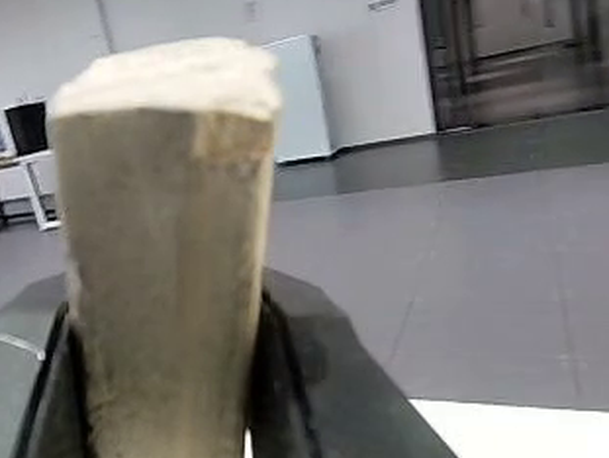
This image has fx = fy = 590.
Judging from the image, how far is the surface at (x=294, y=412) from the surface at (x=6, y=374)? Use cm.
3 cm
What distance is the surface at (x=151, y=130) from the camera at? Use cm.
6 cm
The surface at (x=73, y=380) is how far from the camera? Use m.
0.07 m
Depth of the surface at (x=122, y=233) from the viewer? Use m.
0.06 m
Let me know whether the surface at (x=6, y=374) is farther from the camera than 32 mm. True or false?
true
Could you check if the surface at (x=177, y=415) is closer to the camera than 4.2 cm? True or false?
false
